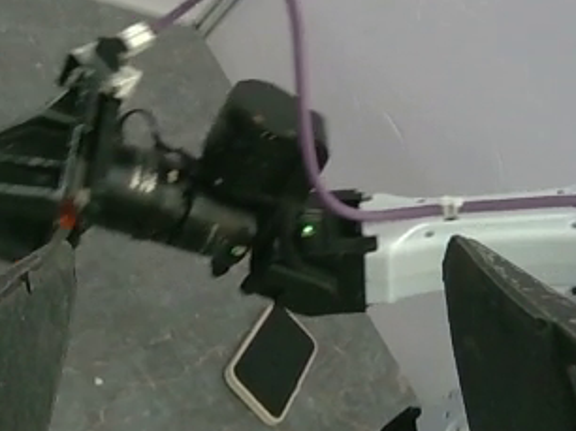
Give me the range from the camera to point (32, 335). 0.122 metres
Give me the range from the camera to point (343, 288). 0.488 metres
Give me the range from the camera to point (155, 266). 0.774 metres
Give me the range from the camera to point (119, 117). 0.452 metres
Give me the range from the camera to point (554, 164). 0.910 metres
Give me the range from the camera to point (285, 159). 0.435 metres
